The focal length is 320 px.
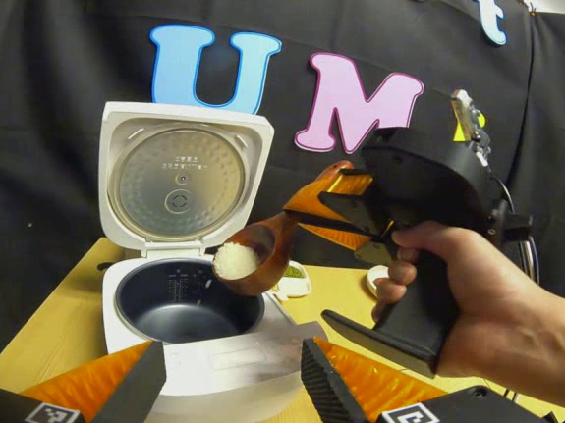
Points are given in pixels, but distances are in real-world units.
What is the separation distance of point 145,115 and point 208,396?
34.5 cm

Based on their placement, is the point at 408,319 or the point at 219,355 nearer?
the point at 408,319

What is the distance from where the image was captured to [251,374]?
0.838 ft

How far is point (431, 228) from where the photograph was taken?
0.184m

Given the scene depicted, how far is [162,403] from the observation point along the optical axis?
8.46 inches

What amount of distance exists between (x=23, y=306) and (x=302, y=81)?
113.1 centimetres

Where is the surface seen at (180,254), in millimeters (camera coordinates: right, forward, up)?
(-159, 472, -79)

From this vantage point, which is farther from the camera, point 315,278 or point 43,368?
point 315,278

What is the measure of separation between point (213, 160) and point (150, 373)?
34.1cm

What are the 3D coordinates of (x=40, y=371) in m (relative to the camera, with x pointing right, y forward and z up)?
(-0.322, 0.286, -0.264)

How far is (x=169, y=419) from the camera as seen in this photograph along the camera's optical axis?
23.3 cm

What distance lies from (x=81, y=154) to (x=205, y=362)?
662 mm

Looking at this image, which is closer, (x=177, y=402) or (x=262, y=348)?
(x=177, y=402)

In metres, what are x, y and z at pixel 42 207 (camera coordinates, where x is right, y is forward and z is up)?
(-0.632, 0.660, 0.008)

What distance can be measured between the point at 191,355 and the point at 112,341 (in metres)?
0.091

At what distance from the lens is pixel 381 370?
0.365 ft

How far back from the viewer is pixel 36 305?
73.2 centimetres

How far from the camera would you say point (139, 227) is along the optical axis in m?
0.419

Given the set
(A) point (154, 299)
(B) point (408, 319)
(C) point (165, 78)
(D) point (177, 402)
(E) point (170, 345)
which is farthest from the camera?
(C) point (165, 78)

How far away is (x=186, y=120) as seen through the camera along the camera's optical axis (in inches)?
14.09

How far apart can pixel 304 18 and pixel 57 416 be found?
0.887 meters

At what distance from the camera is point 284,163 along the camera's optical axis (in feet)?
2.628

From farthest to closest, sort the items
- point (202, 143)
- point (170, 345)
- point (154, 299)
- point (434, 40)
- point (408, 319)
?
1. point (434, 40)
2. point (154, 299)
3. point (202, 143)
4. point (170, 345)
5. point (408, 319)
